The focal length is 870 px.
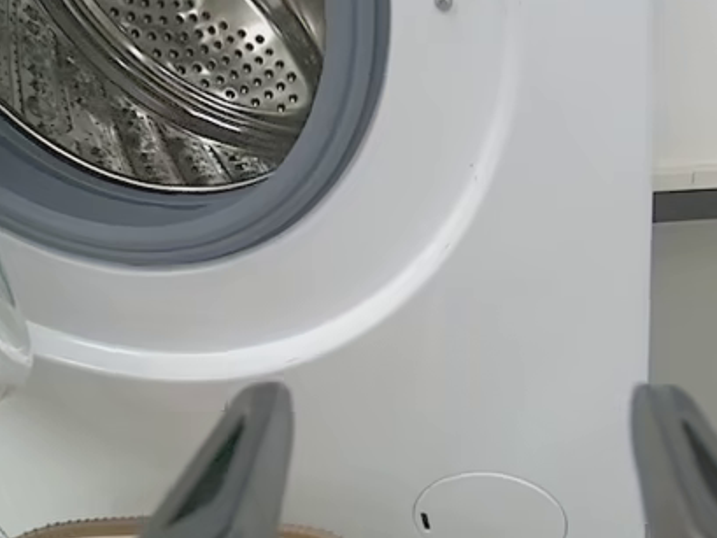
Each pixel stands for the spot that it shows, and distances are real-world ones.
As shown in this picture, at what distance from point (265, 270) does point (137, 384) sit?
5.29 inches

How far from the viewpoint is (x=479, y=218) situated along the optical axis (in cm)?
48.2

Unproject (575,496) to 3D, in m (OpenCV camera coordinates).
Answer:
(0.153, 0.161, 0.590)

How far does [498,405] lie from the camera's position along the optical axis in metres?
0.557

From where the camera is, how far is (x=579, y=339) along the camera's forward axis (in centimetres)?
51.5

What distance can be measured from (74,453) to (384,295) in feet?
0.969

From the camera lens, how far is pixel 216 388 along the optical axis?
1.953 feet

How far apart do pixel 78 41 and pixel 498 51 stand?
0.571 meters

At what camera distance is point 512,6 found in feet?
1.413

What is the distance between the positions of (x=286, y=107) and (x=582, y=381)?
48.6cm

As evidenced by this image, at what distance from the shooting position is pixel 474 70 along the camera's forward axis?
458 millimetres

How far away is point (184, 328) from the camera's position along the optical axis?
0.596m

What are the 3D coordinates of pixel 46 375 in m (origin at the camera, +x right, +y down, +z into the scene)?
(-0.218, 0.076, 0.623)

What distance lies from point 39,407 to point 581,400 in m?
0.389

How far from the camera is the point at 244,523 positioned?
0.089m

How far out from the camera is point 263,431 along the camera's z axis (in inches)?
3.90

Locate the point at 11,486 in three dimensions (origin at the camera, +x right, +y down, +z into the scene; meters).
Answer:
(-0.280, 0.176, 0.712)
